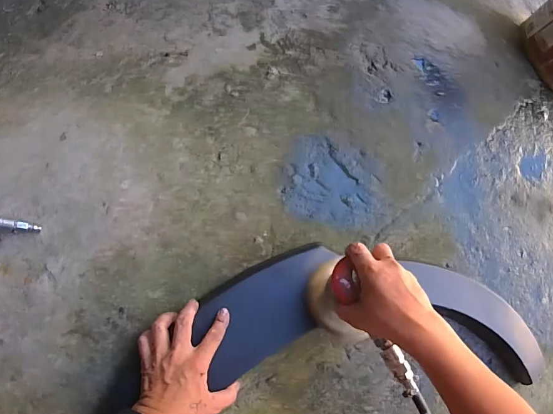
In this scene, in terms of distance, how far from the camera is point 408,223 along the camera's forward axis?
1.987 ft

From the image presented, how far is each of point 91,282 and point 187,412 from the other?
0.749ft

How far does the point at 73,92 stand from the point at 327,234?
18.15 inches

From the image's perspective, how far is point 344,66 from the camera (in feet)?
2.08

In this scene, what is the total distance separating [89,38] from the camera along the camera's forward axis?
0.56 m

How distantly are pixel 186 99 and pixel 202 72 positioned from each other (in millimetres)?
54

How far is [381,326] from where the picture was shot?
1.277ft

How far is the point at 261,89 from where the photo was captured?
0.59 m

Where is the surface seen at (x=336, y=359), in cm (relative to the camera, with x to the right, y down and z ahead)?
(8.7, 22.5, 53.6)

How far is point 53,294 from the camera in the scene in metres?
0.48

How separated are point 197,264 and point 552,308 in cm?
71.0

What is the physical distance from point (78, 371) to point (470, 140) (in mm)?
772

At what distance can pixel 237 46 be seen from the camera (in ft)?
1.97

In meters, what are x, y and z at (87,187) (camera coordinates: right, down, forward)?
(-0.273, -0.034, 0.512)

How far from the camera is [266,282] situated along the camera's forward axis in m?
0.54

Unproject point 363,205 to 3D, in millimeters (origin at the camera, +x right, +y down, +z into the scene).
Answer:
(134, -3, 594)

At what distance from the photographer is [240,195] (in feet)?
1.83
